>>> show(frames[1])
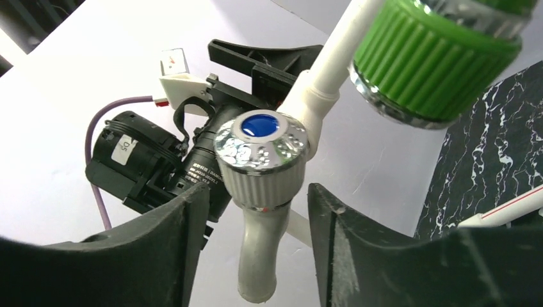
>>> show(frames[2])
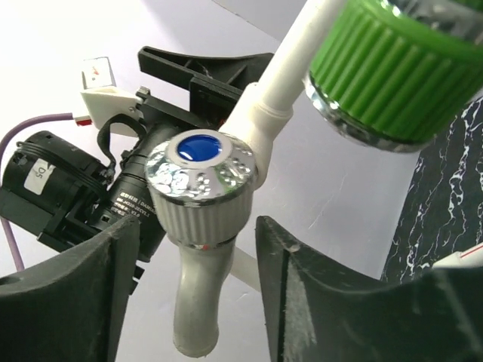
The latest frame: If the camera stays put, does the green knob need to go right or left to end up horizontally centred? left
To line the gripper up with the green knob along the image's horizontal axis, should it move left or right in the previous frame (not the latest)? right
